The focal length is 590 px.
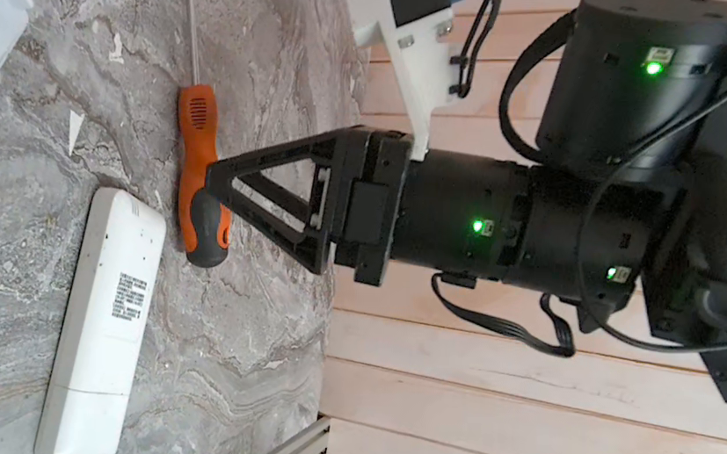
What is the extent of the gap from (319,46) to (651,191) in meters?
0.370

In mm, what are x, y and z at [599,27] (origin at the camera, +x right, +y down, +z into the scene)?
(82, -69, 268)

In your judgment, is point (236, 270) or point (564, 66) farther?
point (236, 270)

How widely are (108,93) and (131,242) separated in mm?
70

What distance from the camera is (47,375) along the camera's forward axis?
24.4cm

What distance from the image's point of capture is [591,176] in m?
0.290

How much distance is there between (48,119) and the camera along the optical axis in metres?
0.234

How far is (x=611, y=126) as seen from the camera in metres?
0.275

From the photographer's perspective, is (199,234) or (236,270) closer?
(199,234)

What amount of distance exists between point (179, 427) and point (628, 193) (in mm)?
285

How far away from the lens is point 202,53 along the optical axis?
36.7 cm

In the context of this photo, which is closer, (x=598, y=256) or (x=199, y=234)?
(x=598, y=256)

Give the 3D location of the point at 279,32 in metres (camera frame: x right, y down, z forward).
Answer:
(-0.072, -0.143, 0.488)

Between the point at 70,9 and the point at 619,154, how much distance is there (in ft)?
0.773

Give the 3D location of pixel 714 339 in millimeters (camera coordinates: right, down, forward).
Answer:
(133, 45, 284)

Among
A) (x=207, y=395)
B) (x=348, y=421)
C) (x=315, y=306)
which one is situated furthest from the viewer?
(x=348, y=421)

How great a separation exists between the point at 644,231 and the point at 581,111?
6.0 cm

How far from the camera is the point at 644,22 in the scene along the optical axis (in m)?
0.258

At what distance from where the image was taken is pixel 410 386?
2.710ft

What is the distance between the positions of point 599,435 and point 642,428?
4.2 centimetres

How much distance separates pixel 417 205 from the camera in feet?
1.005

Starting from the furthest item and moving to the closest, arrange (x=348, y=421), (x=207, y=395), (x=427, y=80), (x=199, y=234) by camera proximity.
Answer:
1. (x=348, y=421)
2. (x=207, y=395)
3. (x=199, y=234)
4. (x=427, y=80)

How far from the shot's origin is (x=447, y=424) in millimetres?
815
